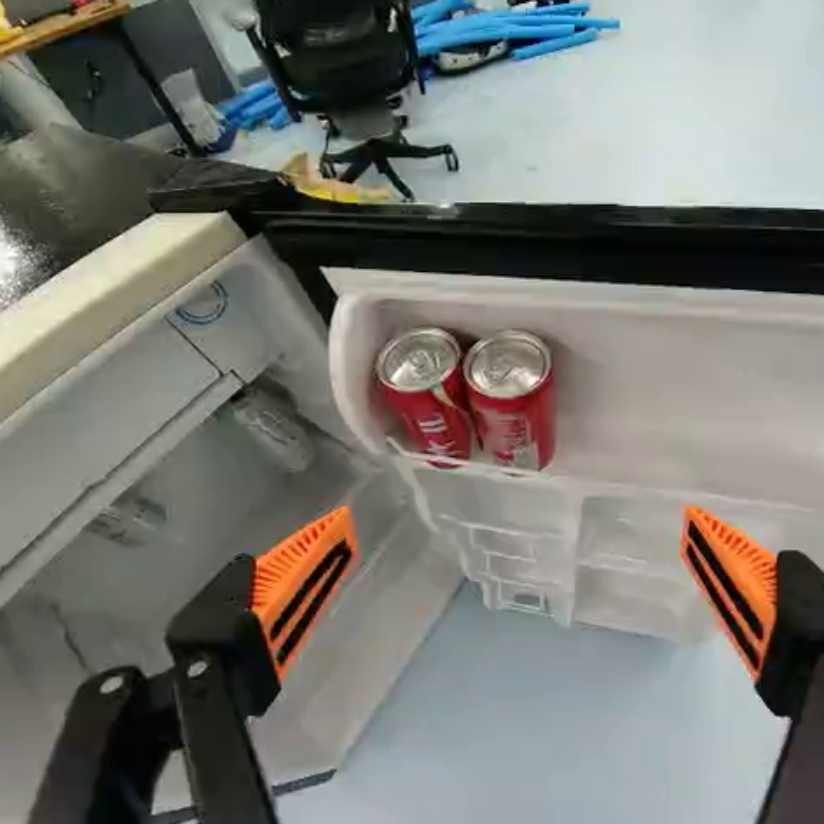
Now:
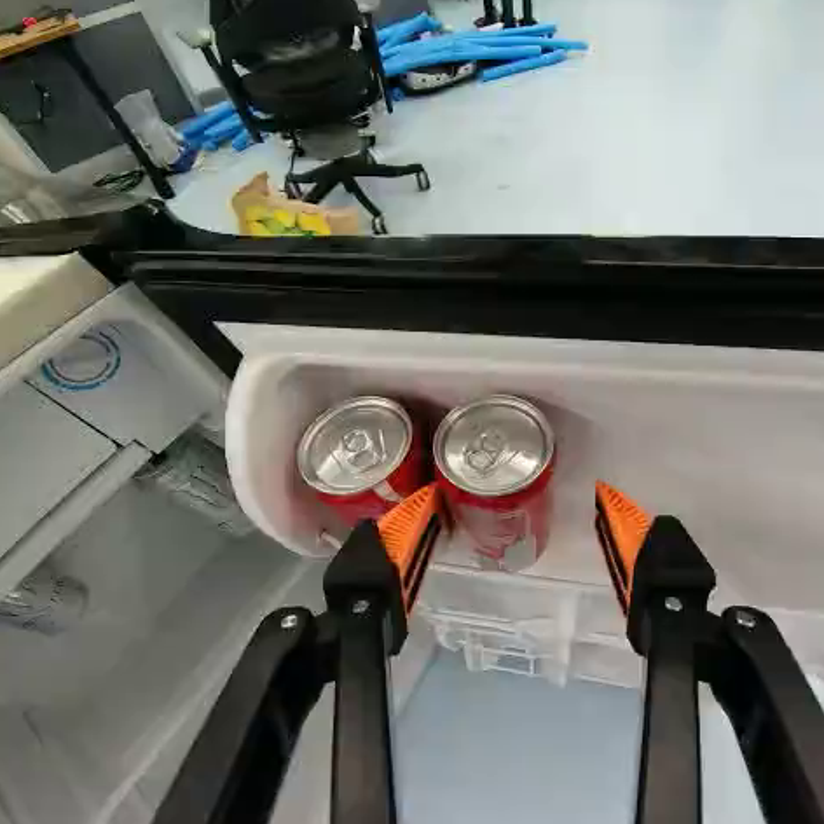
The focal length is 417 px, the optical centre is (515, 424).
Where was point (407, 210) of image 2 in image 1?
[436, 190]
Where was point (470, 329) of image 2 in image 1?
[506, 272]
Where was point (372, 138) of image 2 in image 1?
[404, 119]
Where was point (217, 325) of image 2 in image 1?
[322, 270]
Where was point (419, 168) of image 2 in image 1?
[449, 149]
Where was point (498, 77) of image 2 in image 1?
[530, 57]
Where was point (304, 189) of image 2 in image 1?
[339, 169]
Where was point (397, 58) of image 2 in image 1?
[430, 37]
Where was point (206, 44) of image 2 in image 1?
[251, 26]
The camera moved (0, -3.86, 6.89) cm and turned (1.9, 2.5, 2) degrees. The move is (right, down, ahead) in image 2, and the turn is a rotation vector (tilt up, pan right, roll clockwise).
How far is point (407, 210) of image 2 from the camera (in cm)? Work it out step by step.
Match in image 1: (436, 190)
Lens distortion: small
With the camera's turn undone = (436, 190) rotated by (-1.9, -2.5, -2) degrees = (411, 209)
Parallax in x = 411 - 407 = 4 px, too small to triangulate
Estimated depth ≈ 173.4 cm
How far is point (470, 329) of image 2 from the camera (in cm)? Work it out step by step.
Match in image 1: (506, 272)
Lens distortion: small
With the camera's turn undone = (506, 272) rotated by (-1.9, -2.5, -2) degrees = (483, 288)
Parallax in y = 288 - 329 = -41 px
Pixels from centre = 288 - 424 = -136 px
Depth = (focal length · move down - pixels from centre · move ahead) / parallax = (417 · (-3.86) - (-136) · 6.89) / (-41) = (-1609.62 - (-937.04)) / (-41) = -672.58 / (-41) = 16.4 cm
